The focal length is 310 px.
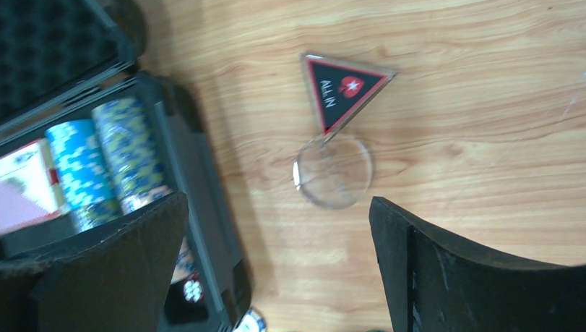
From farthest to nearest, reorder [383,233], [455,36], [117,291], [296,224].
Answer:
[296,224]
[455,36]
[383,233]
[117,291]

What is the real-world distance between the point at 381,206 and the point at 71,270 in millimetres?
104

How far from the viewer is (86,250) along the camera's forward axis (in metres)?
0.079

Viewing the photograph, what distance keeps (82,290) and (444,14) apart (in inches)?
9.29

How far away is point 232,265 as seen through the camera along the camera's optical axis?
24.7 centimetres

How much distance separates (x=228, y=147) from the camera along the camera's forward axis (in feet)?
0.865

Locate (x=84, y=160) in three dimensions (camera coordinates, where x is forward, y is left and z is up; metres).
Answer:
(0.231, 0.158, 0.004)

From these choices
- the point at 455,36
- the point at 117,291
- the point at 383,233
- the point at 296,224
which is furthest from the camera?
the point at 296,224

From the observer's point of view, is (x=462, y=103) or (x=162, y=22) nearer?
(x=462, y=103)

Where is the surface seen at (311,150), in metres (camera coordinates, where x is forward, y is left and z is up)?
(0.236, -0.014, 0.012)

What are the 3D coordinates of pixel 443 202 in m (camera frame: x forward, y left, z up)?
(0.217, -0.105, -0.026)

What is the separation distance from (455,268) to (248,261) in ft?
0.734

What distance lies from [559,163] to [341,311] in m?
0.184

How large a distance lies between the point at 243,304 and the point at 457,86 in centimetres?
22.3

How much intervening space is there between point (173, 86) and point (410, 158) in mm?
183

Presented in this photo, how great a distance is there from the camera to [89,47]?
0.221 metres

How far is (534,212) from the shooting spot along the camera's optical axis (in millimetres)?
201

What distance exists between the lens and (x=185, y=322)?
240 mm

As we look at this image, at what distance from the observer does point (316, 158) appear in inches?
9.29

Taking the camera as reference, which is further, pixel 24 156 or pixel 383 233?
pixel 24 156

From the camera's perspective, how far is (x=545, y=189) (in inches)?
7.78

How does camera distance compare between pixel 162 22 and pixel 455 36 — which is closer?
pixel 455 36

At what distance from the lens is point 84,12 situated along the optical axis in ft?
0.666
